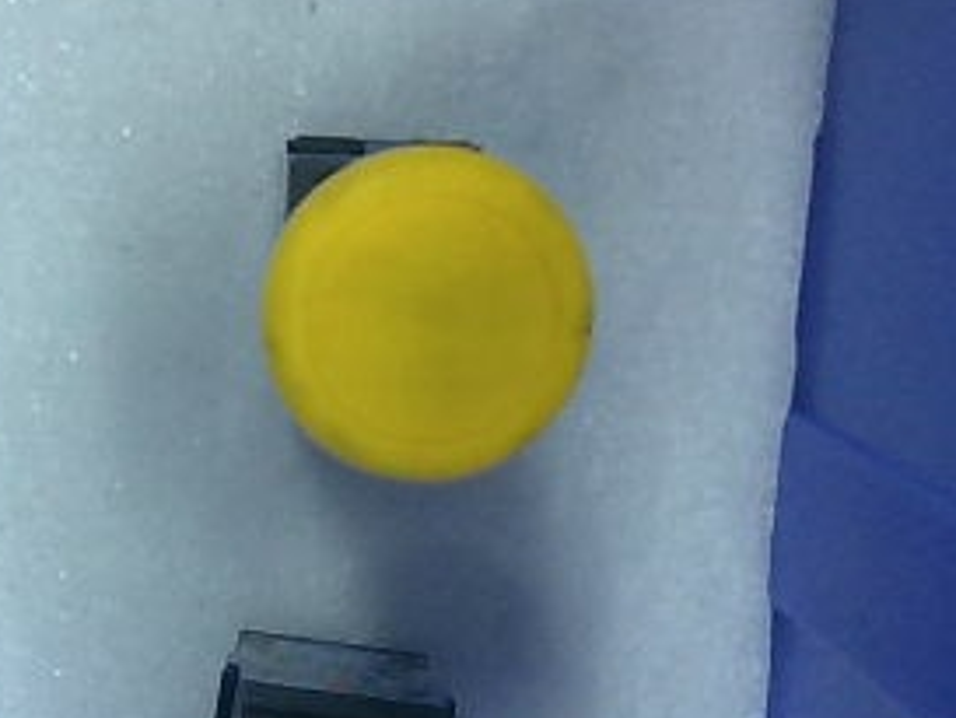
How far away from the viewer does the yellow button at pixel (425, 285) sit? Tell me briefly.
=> In this image, the depth of the yellow button at pixel (425, 285) is roughly 0.169 meters.
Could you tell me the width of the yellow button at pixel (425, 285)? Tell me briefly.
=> Width-wise, the yellow button at pixel (425, 285) comes in at 0.035 meters.
